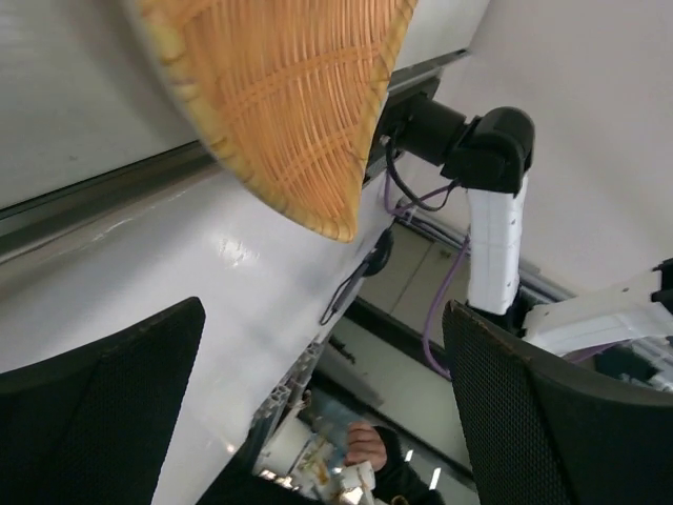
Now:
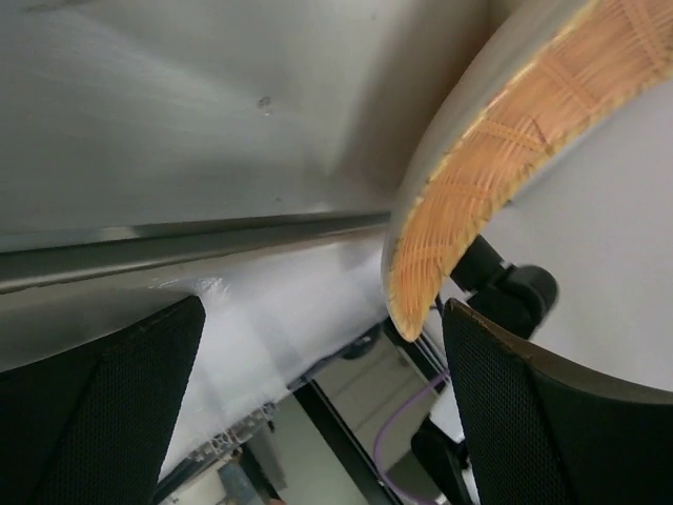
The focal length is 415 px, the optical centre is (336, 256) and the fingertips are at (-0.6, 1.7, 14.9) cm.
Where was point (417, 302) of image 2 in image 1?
[341, 199]
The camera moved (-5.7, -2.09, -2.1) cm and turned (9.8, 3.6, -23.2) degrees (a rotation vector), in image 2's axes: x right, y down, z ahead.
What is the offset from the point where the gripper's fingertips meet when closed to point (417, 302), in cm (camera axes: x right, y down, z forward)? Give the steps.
Match in image 1: (341, 199)
Lens distortion: small
Corrected for the turn = (341, 199) rotated by (-9.8, -3.6, 23.2) degrees = (323, 270)
Shift in x = 323 - 417 = -94 px
Pixels from centre = 323 - 336 = -13 px
Depth = (focal length · move right - pixels from centre · move ahead) / shift = (415 · (-5.7) - (-13) · (-2.1)) / (-94) = (-2365.5 - 27.3) / (-94) = -2392.8 / (-94) = 25.5 cm
Right of the camera = (x - centre x) · depth / focal length = (417 - 336) · 25.5 / 415 = 5.0 cm
Down from the camera = (y - centre y) · depth / focal length = (302 - 256) · 25.5 / 415 = 2.8 cm
Offset = (right, down, depth) - fingertips = (5.0, 2.8, 25.5) - (-0.6, 1.7, 14.9) = (5.6, 1.1, 10.6) cm
Is that point where the fingertips would close? no
